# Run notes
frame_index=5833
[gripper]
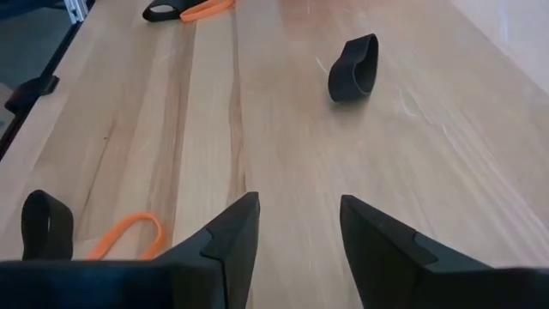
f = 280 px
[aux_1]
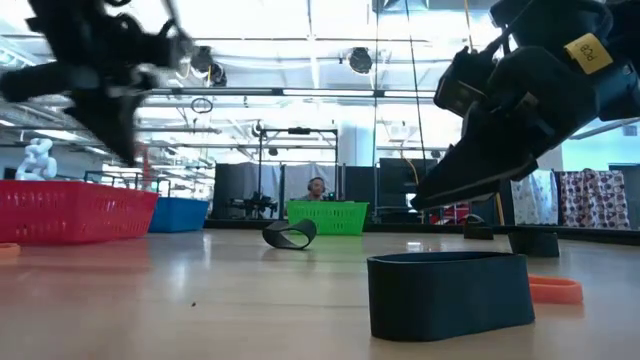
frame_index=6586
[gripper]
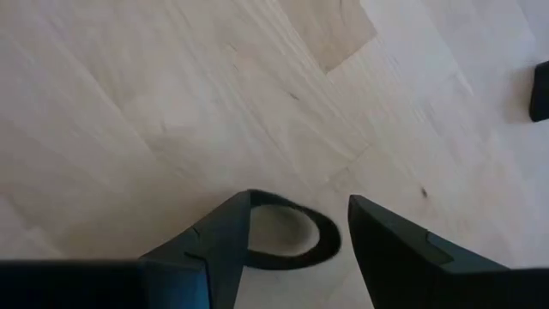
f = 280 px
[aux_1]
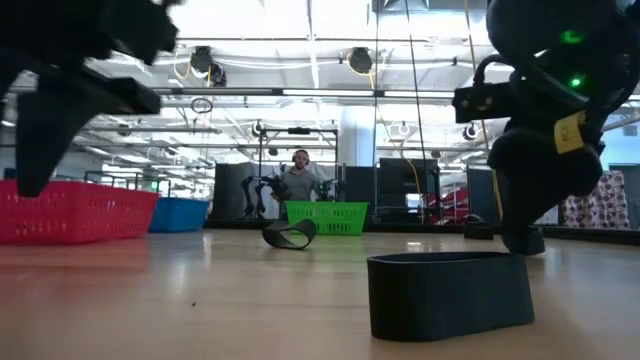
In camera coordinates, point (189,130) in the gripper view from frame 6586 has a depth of 4.8 in.
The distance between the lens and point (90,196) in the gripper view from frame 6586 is 4.2 in.
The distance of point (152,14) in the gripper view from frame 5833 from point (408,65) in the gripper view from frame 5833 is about 11.8 in.
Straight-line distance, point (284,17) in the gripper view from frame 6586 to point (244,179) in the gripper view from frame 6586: 3.4 in.
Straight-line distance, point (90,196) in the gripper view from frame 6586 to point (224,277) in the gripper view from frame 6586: 2.8 in.
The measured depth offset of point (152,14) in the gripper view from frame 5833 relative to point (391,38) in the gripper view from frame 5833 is 4.3 in.
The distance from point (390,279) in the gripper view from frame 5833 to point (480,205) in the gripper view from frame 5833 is 3.9 in.
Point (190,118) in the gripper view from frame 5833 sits 8.8 in from the camera.
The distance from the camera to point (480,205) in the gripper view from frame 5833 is 5.4 in.
